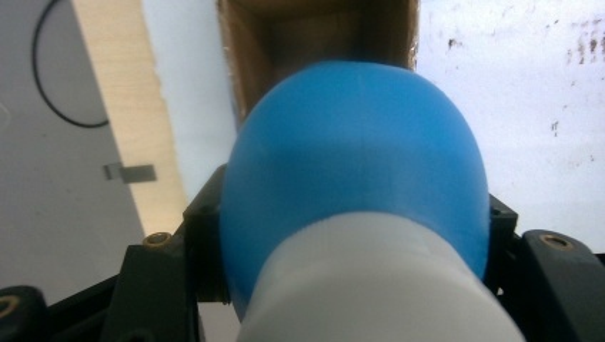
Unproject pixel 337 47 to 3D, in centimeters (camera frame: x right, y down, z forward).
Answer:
(3.4, -12.3, 30.6)

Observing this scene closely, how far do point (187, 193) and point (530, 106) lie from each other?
15.43 inches

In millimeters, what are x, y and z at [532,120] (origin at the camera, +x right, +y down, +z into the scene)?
(242, -54, 323)

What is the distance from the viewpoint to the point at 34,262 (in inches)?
48.56

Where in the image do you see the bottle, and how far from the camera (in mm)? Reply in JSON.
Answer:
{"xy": [357, 177], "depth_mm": 75}

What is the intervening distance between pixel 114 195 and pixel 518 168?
1.21 metres

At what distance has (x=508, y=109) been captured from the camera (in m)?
0.32

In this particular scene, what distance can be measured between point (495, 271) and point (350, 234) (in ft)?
0.18

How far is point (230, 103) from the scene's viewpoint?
1.096 feet

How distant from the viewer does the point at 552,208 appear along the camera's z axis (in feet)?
1.16

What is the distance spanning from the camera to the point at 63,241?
1196 millimetres

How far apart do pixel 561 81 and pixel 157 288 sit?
39.8 cm

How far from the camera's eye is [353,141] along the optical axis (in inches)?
3.03

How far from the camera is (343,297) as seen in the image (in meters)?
0.05

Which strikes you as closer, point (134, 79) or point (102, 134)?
point (134, 79)

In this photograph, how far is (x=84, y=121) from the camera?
103.7cm

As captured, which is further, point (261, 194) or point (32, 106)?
point (32, 106)
